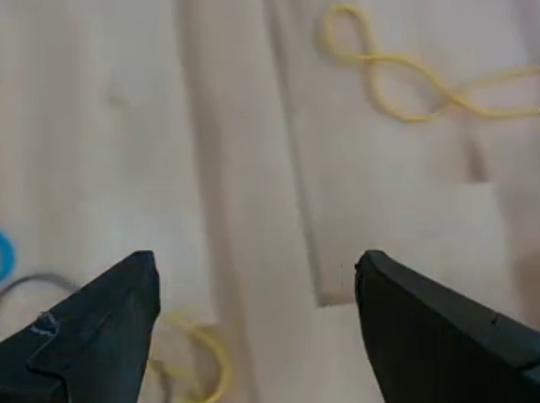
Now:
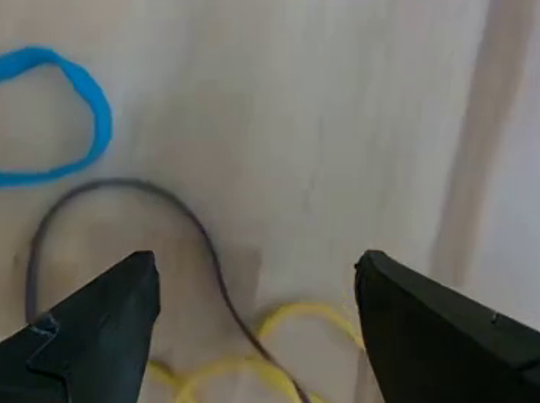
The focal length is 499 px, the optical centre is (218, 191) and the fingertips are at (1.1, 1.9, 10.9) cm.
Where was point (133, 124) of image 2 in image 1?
[26, 246]
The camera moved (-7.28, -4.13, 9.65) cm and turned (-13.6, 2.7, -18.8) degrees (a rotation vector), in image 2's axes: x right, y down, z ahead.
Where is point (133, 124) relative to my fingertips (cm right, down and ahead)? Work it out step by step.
Match in image 1: (26, 246)
Lens distortion: small
Without the rotation = (26, 246) rotated by (13.6, -2.7, 18.8) degrees = (7, 57)
Parallax in x = 7 - 133 = -126 px
Pixels from centre = 7 - 218 = -211 px
Depth = (focal length * move right - pixels from centre * move ahead) / parallax = (499 * (-7.28) - (-211) * 9.65) / (-126) = (-3632.72 - (-2036.15)) / (-126) = -1596.57 / (-126) = 12.7 cm
Right of the camera = (x - centre x) * depth / focal length = (133 - 218) * 12.7 / 499 = -2.2 cm
Down from the camera = (y - centre y) * depth / focal length = (124 - 191) * 12.7 / 499 = -1.7 cm
Offset = (right, down, depth) - fingertips = (-2.2, -1.7, 12.7) - (1.1, 1.9, 10.9) = (-3.3, -3.6, 1.8) cm
Between the fingers? no
